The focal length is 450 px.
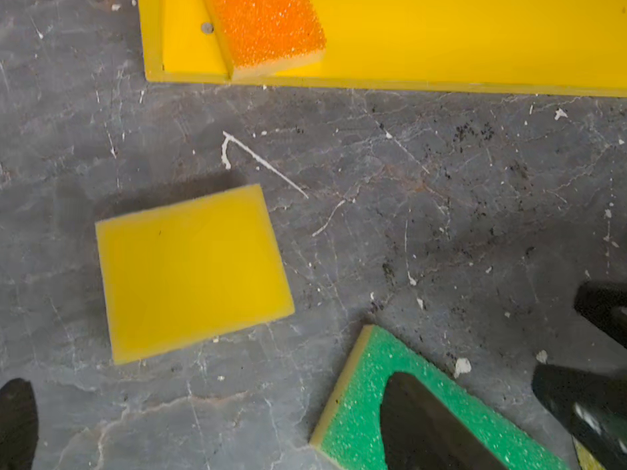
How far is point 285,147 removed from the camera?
30.8 centimetres

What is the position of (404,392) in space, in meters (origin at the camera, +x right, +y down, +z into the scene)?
(0.016, 0.027, 0.099)

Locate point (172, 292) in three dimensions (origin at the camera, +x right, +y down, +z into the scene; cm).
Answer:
(-7.6, 2.8, 23.6)

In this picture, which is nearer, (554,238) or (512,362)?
(512,362)

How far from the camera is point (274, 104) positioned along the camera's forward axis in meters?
0.31

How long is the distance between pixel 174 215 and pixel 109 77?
0.12 m

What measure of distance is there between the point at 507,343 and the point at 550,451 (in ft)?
0.17

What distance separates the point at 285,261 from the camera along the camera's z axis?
0.29 metres

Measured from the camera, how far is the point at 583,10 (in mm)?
397

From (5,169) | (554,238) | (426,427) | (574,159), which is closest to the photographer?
(426,427)

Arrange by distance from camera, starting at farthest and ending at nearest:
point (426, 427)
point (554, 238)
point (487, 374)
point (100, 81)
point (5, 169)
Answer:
point (554, 238), point (487, 374), point (100, 81), point (5, 169), point (426, 427)

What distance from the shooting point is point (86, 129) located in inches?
10.58

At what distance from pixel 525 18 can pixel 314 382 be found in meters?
0.31

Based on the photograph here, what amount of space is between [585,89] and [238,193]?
28.5 cm

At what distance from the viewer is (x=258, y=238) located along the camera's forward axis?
256 mm

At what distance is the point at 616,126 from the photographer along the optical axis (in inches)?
15.30

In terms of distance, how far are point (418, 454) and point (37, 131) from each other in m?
0.28

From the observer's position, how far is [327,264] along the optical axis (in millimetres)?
297

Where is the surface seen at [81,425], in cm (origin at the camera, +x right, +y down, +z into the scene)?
(-12.4, 9.5, 23.5)

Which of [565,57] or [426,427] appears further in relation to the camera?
[565,57]

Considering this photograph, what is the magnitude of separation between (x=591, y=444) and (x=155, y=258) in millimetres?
196

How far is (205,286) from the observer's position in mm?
242

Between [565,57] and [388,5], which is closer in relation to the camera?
[388,5]
